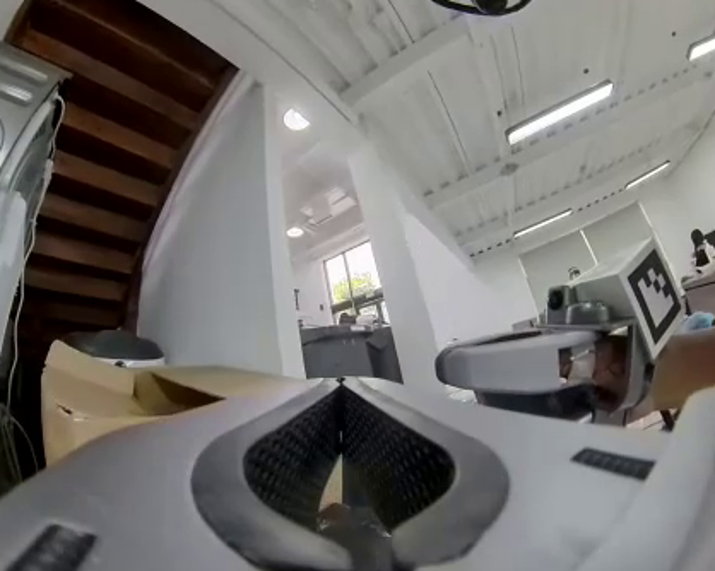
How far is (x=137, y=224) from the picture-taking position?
1.402 meters

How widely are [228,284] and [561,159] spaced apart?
168.68 inches

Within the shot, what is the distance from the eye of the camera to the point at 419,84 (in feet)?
5.325

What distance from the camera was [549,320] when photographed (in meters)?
0.203

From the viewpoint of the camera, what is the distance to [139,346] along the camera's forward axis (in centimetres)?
97.3

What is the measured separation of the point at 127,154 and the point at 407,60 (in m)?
1.898

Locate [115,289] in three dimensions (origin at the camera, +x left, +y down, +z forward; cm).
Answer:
(186.9, 10.2, 154.7)

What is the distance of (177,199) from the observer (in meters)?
1.647

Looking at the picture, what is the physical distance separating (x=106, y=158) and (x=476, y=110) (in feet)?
9.574

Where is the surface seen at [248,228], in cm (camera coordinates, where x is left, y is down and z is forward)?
(44.7, -22.9, 98.4)

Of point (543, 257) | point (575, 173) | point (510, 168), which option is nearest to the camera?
point (510, 168)

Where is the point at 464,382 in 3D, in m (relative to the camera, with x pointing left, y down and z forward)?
(-0.072, 0.066, 0.168)

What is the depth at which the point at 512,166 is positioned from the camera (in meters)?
2.283

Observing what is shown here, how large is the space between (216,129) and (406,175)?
6.241 feet

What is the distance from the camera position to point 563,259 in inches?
191.12

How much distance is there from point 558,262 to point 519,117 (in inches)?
162.60

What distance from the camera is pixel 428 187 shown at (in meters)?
2.999

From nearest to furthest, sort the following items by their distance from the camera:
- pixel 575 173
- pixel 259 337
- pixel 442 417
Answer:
pixel 442 417 → pixel 259 337 → pixel 575 173

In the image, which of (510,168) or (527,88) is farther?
(510,168)

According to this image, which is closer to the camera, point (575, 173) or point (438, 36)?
point (438, 36)

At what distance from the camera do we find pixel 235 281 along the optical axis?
0.985m

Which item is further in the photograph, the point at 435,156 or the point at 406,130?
the point at 435,156

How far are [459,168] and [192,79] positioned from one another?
2779 millimetres
